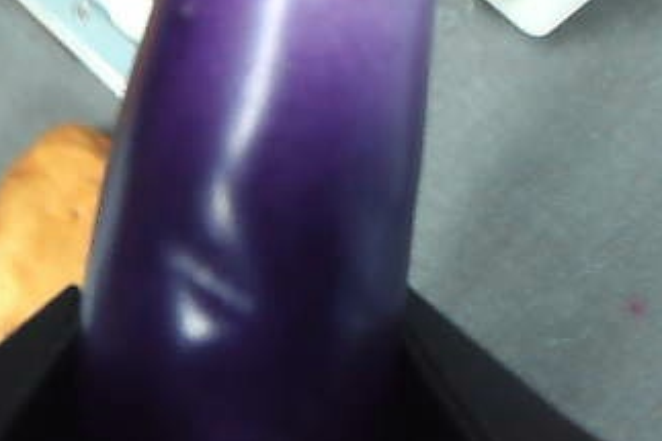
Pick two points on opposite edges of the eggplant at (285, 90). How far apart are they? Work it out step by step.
Actual size ~ 3.2 cm
Edges: (132, 74), (425, 105)
Size in the image = sqrt((425 - 132)**2 + (105 - 74)**2) = 295 px
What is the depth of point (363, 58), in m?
0.09
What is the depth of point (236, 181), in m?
0.09
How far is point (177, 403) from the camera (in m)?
0.09
